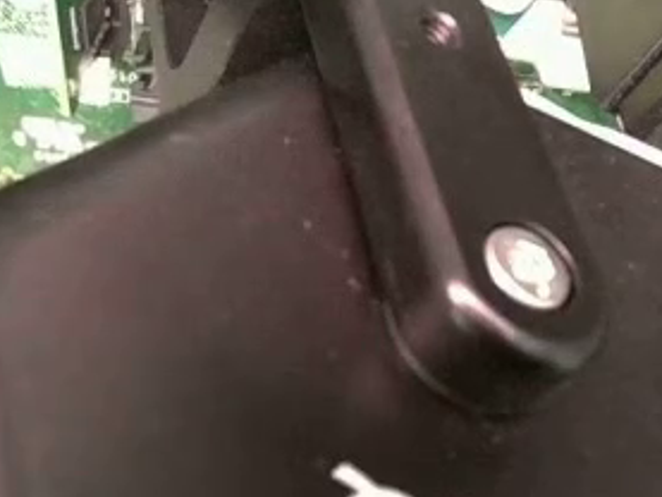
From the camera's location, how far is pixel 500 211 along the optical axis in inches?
2.88

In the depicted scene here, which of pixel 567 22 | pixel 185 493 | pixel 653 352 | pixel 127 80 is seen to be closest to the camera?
pixel 185 493

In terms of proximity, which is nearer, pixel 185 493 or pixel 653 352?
pixel 185 493

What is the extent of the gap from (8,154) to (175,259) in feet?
0.564

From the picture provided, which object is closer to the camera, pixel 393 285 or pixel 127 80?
pixel 393 285

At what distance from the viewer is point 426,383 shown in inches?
2.77

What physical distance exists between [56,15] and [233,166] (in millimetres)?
138

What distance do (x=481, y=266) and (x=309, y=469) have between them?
1.9cm

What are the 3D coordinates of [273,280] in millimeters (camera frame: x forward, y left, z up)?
(72, 4, -2)

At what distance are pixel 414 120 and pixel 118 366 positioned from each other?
3.0 cm

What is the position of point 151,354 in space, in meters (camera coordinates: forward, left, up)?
(0.064, 0.011, -0.007)

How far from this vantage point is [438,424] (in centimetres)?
6.9

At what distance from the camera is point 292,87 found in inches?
3.38

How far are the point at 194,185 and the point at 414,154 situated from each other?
0.017 metres

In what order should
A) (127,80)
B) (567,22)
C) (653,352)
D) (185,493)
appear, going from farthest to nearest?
(127,80)
(567,22)
(653,352)
(185,493)

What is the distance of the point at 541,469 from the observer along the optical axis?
69 millimetres

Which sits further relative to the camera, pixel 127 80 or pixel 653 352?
pixel 127 80

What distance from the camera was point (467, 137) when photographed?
0.077 meters

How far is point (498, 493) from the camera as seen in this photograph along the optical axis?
6.7 centimetres

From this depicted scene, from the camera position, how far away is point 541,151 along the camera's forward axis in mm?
80

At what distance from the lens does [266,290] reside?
7.1 centimetres

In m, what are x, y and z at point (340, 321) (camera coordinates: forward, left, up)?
(0.072, -0.001, -0.005)
